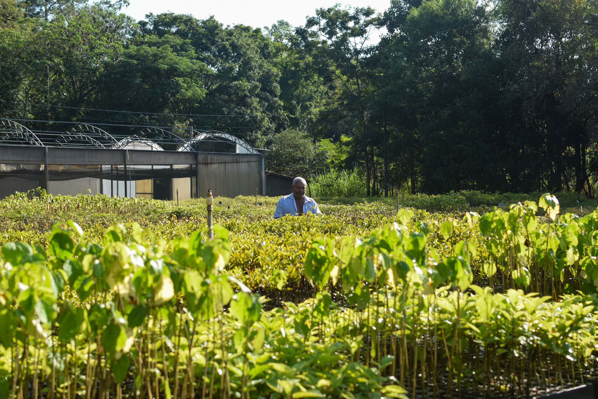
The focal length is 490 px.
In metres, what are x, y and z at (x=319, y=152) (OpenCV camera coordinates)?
(1.32, -2.99, 31.19)

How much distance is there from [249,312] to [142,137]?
2251 centimetres

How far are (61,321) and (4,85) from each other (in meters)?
29.6

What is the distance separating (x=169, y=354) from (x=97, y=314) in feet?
1.67

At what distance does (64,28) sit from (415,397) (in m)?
31.5

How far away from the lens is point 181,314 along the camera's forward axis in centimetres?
273

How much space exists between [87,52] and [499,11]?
72.8ft

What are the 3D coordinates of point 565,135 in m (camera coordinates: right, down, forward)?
(11.12, -2.66, 20.55)

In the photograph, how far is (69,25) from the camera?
28.7 meters

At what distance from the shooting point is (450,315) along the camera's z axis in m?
2.40

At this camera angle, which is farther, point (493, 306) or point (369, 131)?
point (369, 131)

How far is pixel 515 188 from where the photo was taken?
21.4 meters

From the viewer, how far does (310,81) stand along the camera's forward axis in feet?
106

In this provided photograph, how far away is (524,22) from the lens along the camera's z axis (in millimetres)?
20297

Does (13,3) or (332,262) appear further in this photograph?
(13,3)

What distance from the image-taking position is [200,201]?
16438 millimetres

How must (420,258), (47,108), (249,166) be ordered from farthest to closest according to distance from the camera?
(47,108) → (249,166) → (420,258)

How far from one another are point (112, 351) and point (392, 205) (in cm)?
1159

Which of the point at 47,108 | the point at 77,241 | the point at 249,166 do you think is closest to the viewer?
the point at 77,241

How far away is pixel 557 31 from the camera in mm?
19344

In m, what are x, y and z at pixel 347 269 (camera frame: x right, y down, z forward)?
(0.22, 0.31, 2.18)

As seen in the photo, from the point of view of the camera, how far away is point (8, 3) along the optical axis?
30.0 metres

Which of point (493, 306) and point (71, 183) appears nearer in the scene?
point (493, 306)
